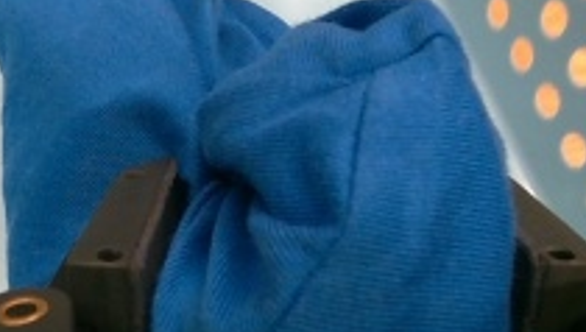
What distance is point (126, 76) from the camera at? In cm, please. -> 9.9cm.
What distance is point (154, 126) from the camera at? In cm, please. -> 9.7cm.
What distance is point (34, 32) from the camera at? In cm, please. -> 11.1cm.
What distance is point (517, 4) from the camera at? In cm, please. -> 16.8cm.
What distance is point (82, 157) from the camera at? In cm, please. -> 9.7cm.
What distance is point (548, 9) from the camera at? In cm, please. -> 15.8cm.
